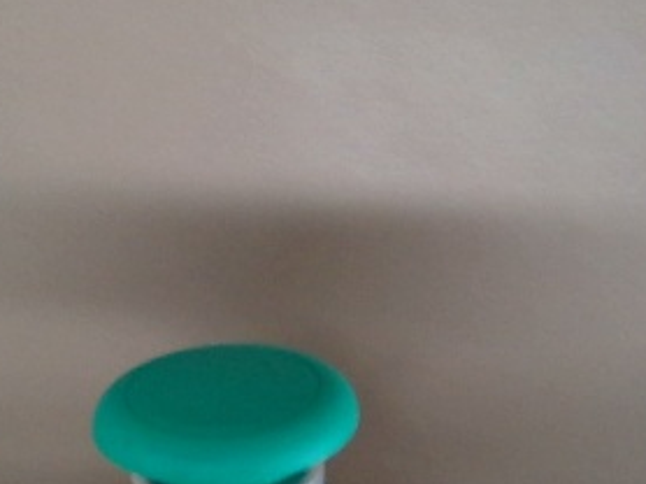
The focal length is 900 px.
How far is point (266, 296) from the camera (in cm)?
23.5
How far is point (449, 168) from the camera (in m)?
0.227
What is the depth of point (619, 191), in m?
0.224
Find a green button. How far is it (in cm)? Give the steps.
Pixel: (219, 424)
Edge pixels: (94, 425), (356, 425)
Apparent span = 356 - 94 = 262 px
Actual span ≈ 4.0 cm
Distance from the camera = focal length * actual span / apparent span = 900 * 4.0 / 262 = 13.7 cm
